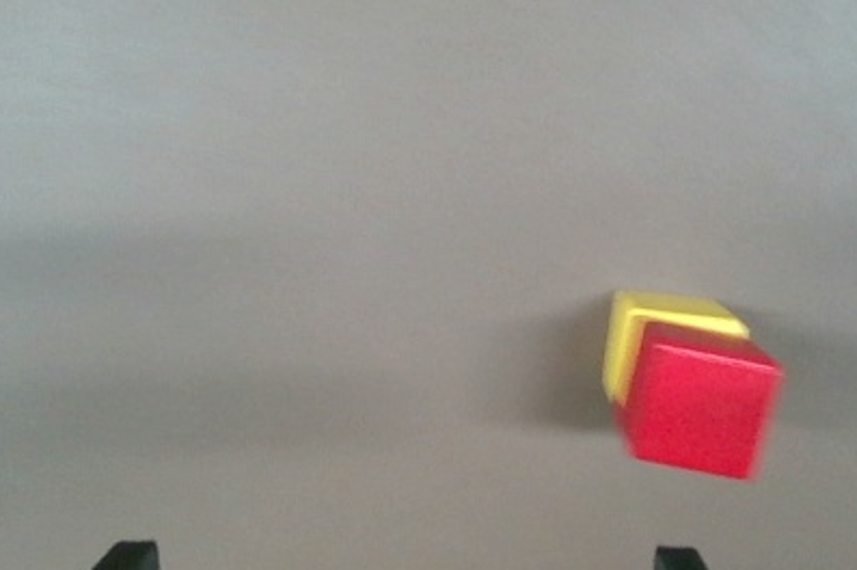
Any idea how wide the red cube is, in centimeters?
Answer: about 5.3 cm
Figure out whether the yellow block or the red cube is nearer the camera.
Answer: the red cube
